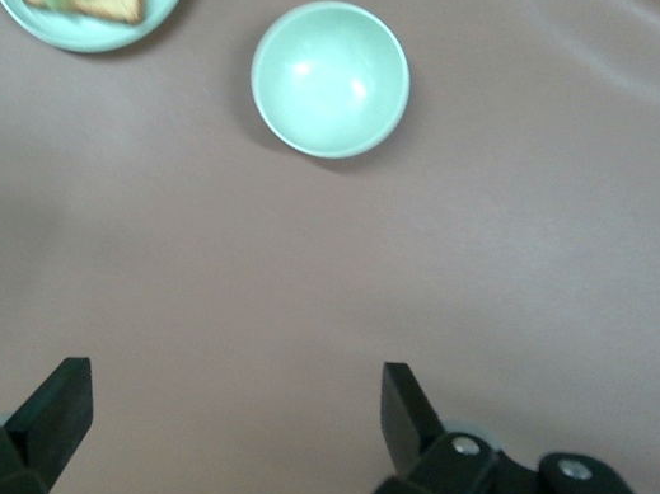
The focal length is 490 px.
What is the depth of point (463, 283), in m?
0.481
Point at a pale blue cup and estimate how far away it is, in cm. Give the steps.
Pixel: (331, 66)
Edge pixels: (330, 1), (330, 158)
Span in pixels = 158 − 1 = 157 px
Real span ≈ 13.7 cm
Distance from the camera = focal length × real span / span in pixels = 490 × 13.7 / 157 = 42.8 cm
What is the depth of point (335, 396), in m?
0.485
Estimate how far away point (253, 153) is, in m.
0.485
